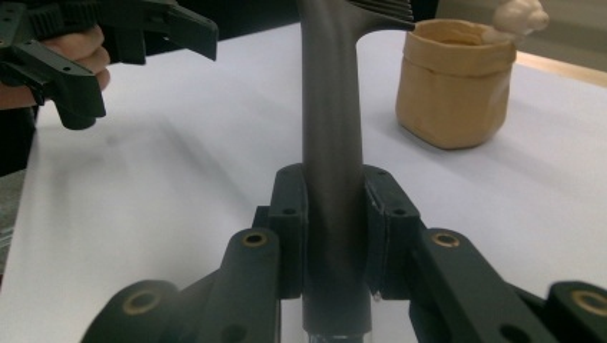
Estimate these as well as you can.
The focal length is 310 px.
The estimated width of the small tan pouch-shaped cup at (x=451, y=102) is 0.075 m.
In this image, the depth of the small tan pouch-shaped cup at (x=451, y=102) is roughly 0.219 m.
